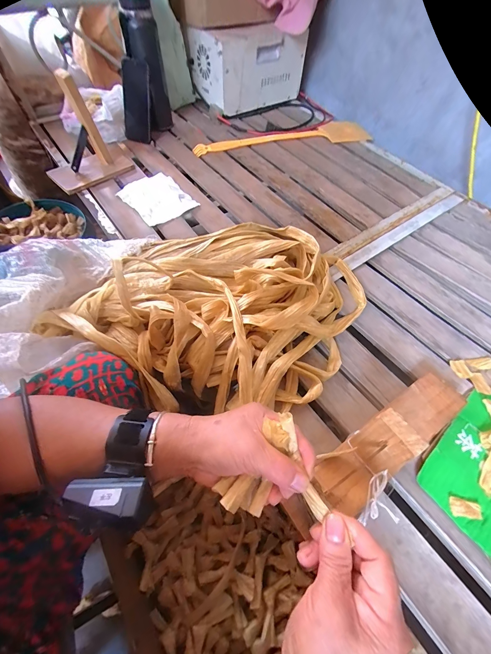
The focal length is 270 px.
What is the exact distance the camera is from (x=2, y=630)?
0.271 metres

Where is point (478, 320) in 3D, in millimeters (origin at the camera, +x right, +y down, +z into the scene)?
(405, -12, 467)

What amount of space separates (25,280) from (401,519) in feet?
1.894

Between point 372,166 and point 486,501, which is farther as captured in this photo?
point 372,166

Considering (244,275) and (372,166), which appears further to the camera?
(372,166)

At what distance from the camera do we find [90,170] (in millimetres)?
616

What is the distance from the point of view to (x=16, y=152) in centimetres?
79.3

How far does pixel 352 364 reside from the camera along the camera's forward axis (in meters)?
0.415

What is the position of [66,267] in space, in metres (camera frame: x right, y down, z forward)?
(-0.311, -0.103, 0.468)

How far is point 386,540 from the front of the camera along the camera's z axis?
29.7 centimetres

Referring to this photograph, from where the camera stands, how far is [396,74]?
0.736 meters

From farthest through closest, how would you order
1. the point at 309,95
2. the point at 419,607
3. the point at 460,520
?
1. the point at 309,95
2. the point at 460,520
3. the point at 419,607

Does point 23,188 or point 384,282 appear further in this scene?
point 23,188

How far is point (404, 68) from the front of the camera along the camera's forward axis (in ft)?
2.356

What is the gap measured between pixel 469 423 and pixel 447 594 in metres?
0.191

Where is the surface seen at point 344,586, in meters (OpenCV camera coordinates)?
(0.070, 0.183, 0.189)

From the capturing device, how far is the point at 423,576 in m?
0.285

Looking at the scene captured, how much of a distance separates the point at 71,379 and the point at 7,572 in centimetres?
20.3

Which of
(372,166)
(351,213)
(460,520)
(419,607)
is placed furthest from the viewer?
(372,166)

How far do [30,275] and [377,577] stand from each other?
52.8cm

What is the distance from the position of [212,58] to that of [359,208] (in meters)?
0.617

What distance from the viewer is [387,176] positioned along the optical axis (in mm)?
706

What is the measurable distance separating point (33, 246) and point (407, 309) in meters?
0.636
